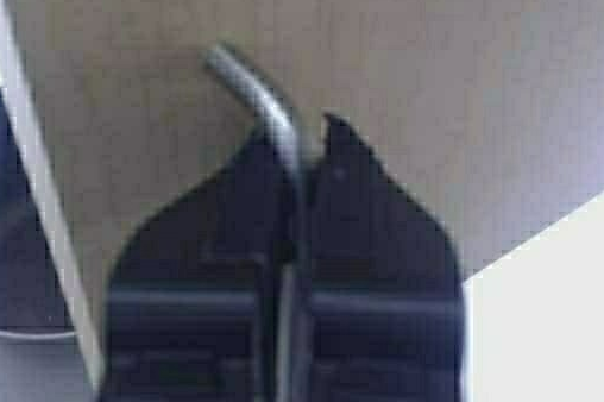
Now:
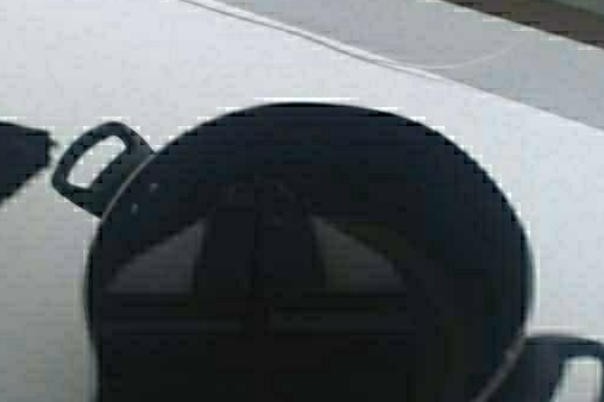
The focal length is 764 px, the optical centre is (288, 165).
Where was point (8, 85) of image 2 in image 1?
out of view
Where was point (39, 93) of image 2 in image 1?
out of view
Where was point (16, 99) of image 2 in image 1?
out of view
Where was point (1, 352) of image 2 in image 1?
out of view
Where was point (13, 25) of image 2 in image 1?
out of view
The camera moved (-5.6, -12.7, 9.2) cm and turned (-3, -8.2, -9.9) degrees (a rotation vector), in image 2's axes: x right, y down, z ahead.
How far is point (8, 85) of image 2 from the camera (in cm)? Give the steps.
Same point in image 1: out of view, so can't triangulate
Depth ≈ 70.6 cm
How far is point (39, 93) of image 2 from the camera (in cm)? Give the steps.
Same point in image 1: out of view, so can't triangulate
Depth ≈ 70.1 cm
